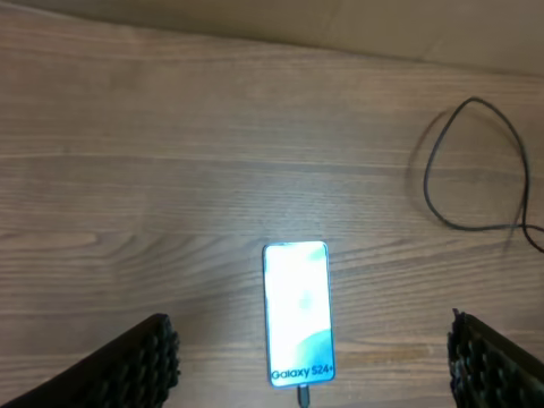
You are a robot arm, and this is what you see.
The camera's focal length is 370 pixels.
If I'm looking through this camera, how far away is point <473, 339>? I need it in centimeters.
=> 7.6cm.
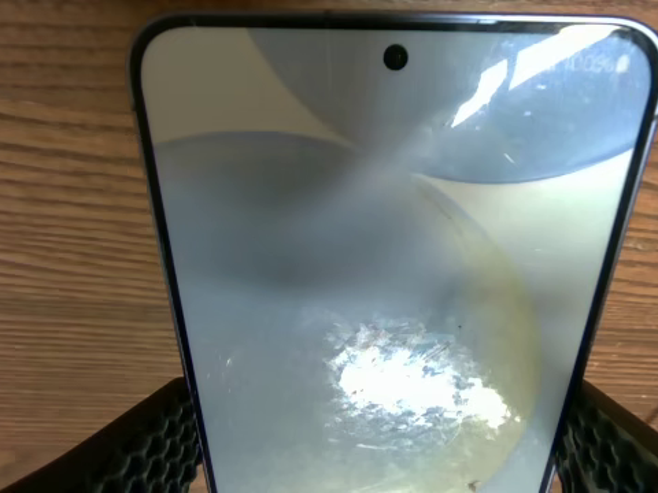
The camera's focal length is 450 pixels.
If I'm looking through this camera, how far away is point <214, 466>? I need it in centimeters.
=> 9.6cm.
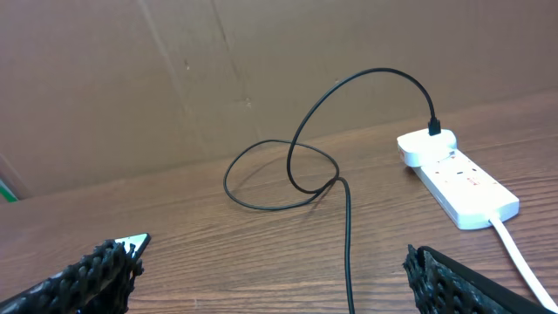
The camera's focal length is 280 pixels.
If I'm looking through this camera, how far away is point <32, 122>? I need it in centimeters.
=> 73.1cm.
